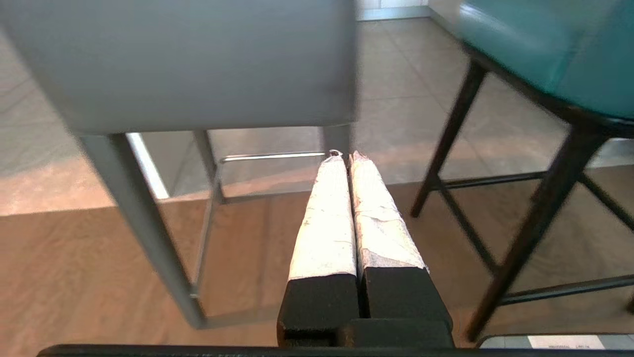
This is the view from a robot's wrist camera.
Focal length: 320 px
### i need the depth for the surface at (x=62, y=291)
(in cm) Leave out the unit.
83.9

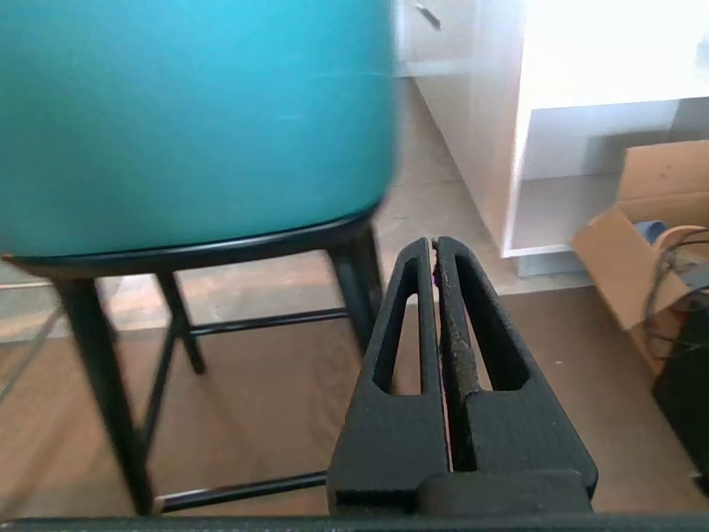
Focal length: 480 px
### i need the depth for the surface at (x=684, y=335)
(in cm) Leave out the unit.
73.6

